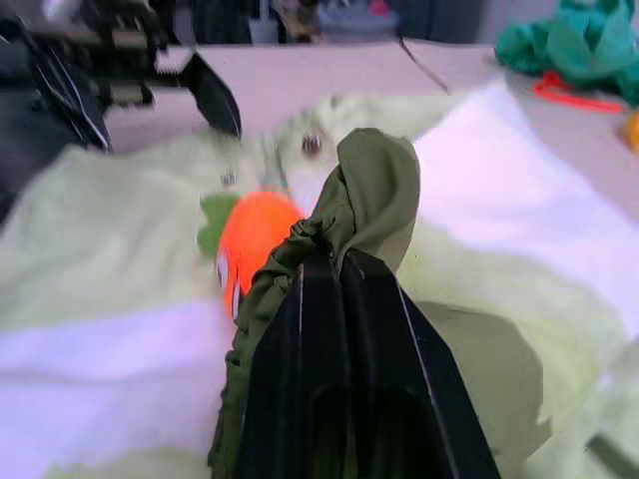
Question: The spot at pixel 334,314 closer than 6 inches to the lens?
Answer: yes

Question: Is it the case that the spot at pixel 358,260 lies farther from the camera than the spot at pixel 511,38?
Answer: no

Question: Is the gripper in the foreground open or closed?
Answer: Closed on some fabric

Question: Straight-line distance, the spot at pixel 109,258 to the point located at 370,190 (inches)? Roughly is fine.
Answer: approx. 7 inches

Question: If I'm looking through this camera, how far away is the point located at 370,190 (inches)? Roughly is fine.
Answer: approx. 5 inches

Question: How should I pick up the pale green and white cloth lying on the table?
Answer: Move whatever is resting on it first, then lift it gently by an edge.

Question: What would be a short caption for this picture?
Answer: Black gripper pinching olive-green fabric

